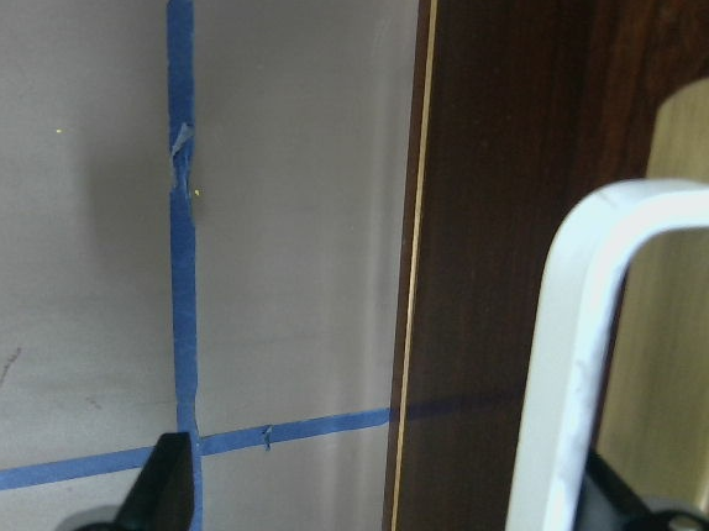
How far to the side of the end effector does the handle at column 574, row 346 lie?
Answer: Centering the tool tip on the handle at column 574, row 346 calls for a sideways translation of 4.7 cm to the right.
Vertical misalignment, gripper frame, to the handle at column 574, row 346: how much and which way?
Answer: From the hand camera's perspective, the handle at column 574, row 346 is offset from the gripper centerline by 3.5 cm up.
